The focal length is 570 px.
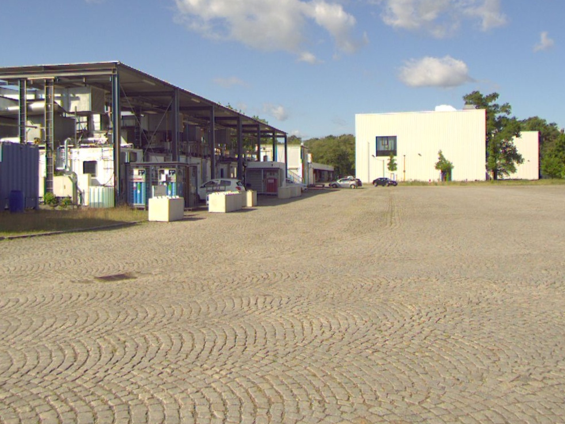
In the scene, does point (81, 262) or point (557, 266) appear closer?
point (557, 266)

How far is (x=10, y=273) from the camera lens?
905cm

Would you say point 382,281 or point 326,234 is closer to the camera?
point 382,281

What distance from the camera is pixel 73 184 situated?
27.2m

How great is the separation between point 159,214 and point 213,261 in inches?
416

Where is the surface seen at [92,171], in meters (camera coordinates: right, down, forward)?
(-9.43, -1.89, 27.06)

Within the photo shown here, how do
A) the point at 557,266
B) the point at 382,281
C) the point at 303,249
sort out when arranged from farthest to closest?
the point at 303,249, the point at 557,266, the point at 382,281

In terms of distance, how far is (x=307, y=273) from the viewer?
28.6ft

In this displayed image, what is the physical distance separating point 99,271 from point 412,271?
5.15m

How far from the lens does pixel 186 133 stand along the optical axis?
43.9 meters

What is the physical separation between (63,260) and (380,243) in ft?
21.4

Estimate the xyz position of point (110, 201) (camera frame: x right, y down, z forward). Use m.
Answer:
(-6.86, -0.35, 21.92)

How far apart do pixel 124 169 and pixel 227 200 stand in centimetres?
567

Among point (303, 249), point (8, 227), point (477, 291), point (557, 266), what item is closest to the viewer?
point (477, 291)

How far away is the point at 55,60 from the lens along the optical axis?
87.7 ft

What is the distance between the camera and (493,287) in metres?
7.82

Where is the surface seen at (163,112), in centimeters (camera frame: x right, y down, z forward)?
(-842, -675, 3916)

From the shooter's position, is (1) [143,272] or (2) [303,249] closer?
(1) [143,272]

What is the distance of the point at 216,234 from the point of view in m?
14.6

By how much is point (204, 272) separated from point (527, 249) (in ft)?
20.0

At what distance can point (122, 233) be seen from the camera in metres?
14.4

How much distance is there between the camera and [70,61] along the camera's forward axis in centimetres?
2701

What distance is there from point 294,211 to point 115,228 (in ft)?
33.9
